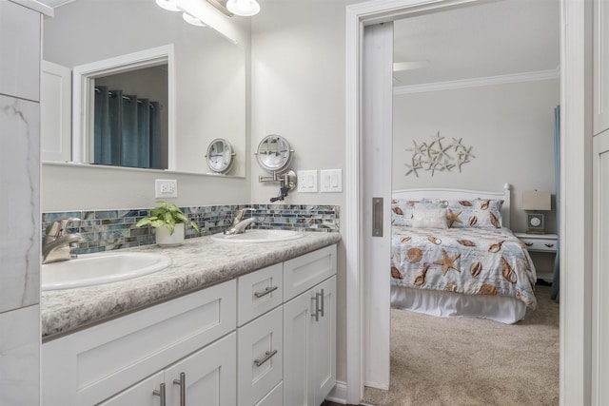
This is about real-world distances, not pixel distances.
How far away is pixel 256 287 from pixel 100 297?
1.92 ft

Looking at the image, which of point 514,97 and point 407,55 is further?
point 514,97

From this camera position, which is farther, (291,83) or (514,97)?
(514,97)

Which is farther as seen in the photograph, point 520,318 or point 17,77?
point 520,318

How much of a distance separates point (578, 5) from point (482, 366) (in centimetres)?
205

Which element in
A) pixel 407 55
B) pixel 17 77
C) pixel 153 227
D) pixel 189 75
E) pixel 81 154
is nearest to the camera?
pixel 17 77

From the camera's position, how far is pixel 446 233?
3896 mm

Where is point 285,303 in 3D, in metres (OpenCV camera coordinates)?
(-0.07, 0.40, 1.43)

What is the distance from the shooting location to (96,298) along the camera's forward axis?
71 cm

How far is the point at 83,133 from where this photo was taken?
1.29 m

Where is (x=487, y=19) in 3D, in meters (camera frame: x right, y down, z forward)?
(1.60, -1.60, 3.16)

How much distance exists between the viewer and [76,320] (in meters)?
0.66

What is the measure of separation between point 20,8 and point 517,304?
363 centimetres

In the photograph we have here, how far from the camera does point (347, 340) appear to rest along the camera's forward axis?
193cm

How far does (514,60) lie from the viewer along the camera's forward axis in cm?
416

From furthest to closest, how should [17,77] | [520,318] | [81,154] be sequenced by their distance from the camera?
1. [520,318]
2. [81,154]
3. [17,77]

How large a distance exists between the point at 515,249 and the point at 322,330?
7.37ft

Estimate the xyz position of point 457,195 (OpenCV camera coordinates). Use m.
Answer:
(2.10, -0.10, 4.97)

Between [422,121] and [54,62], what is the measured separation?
4.81 metres

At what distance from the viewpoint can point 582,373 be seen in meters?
1.38

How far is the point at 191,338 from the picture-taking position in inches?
37.3

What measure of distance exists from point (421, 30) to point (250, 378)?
3352mm

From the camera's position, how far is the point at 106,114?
1.37 m
